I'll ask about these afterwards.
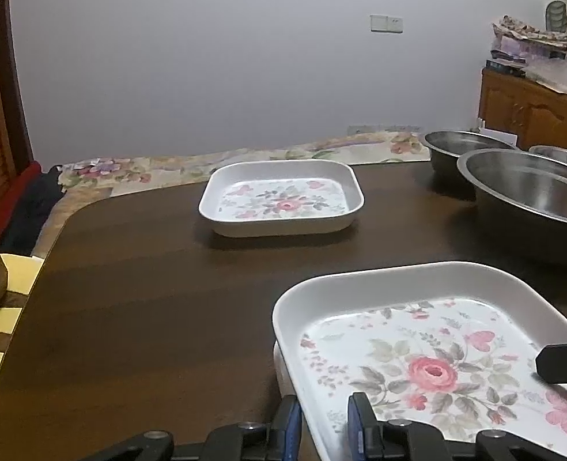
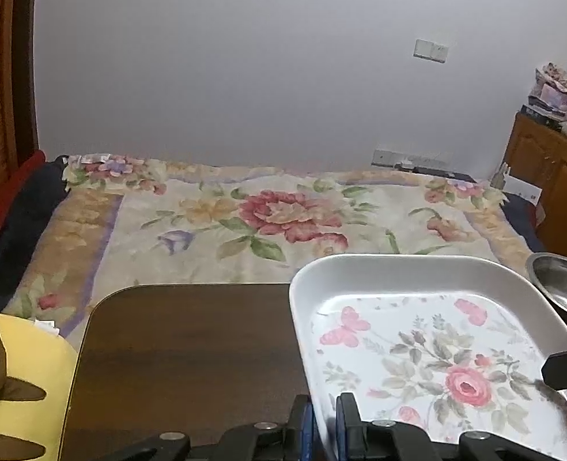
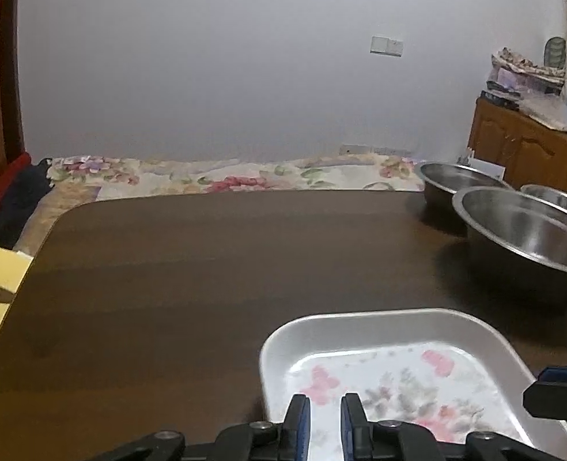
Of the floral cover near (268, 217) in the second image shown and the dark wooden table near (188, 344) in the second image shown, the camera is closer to the dark wooden table.
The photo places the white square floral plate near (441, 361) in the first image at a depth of 7 inches.
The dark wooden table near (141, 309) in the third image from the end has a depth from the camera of 12 inches.
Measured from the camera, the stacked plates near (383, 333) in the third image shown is 10 inches away.
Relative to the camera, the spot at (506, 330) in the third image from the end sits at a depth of 8 inches.
